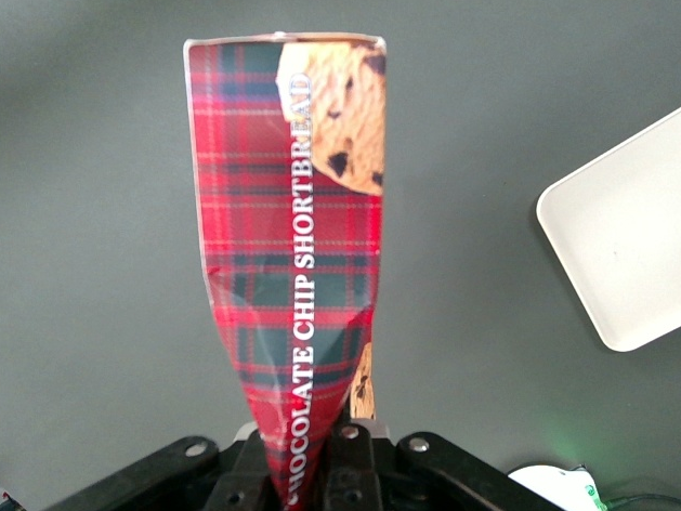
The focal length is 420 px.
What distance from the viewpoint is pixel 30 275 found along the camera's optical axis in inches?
22.59

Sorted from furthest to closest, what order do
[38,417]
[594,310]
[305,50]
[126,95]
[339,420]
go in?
[38,417] → [594,310] → [126,95] → [339,420] → [305,50]

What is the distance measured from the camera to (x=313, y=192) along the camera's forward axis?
81mm

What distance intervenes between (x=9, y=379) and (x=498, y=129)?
76.3cm

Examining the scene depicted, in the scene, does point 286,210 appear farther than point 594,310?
No

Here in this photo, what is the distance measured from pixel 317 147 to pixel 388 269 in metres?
0.486

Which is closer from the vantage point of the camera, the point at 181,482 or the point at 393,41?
the point at 181,482

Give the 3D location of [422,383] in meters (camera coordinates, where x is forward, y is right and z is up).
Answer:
(0.603, 0.119, -0.186)

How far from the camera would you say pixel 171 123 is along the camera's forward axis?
1.698ft

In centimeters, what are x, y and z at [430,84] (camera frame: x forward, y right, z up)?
(49.9, 10.7, 20.3)

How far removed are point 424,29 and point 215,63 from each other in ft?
1.573

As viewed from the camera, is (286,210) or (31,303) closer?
(286,210)

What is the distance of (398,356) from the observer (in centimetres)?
59.3

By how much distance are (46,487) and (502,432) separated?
719 millimetres

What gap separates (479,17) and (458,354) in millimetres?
427

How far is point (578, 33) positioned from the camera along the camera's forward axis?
0.480 m

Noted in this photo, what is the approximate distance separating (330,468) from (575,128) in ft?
1.783

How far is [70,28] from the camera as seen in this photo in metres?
0.493

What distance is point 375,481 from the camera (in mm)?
89

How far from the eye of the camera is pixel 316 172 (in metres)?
0.080

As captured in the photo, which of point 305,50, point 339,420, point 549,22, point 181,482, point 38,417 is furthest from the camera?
point 38,417

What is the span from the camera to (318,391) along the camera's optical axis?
8.8 centimetres

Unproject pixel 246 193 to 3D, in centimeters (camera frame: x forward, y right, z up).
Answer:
(8.0, -1.8, 1.2)
